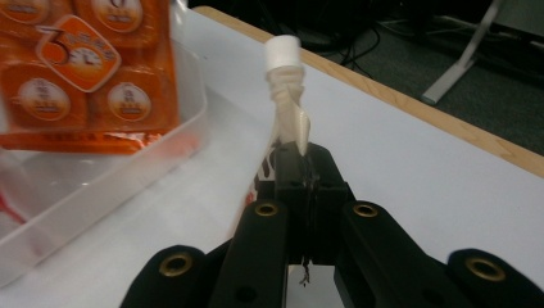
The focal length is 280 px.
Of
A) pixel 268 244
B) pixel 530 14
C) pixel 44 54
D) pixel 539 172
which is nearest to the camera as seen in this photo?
pixel 268 244

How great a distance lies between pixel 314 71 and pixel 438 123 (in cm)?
16.5

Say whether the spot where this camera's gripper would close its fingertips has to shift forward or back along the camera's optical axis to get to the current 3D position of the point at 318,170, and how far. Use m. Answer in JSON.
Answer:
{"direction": "back", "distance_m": 0.026}

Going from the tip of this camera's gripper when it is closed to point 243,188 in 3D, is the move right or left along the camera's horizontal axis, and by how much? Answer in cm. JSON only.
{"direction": "left", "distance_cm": 3.5}

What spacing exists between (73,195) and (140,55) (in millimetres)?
128

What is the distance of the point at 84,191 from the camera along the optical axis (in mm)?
204

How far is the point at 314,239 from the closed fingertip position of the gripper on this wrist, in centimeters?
3.8

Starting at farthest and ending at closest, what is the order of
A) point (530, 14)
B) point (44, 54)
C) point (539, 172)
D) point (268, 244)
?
1. point (530, 14)
2. point (539, 172)
3. point (44, 54)
4. point (268, 244)

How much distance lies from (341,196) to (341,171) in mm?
199

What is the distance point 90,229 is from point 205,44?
1.000ft

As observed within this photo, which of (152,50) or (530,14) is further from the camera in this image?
(530,14)

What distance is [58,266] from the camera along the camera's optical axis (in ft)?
0.715

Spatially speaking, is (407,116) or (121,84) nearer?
(121,84)

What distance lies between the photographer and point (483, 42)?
1.513 m

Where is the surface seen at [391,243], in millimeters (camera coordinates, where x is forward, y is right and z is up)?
(61, 26, -20)

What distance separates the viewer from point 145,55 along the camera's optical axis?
24.6 cm

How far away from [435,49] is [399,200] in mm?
1637

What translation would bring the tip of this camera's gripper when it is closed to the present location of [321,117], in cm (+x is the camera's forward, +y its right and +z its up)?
(20.7, 4.8, 4.8)

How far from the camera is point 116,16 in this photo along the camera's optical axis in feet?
0.735

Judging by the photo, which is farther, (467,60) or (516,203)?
(467,60)

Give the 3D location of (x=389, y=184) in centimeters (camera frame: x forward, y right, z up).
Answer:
(26.1, 11.0, -2.9)

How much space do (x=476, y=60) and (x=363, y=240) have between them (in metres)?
1.800

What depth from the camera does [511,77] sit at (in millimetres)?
1370

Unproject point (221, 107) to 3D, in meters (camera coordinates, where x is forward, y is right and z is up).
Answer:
(0.334, -0.060, 0.056)

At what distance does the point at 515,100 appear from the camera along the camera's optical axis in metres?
1.266

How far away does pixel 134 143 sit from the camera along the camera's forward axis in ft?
0.919

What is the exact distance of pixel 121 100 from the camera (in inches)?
10.07
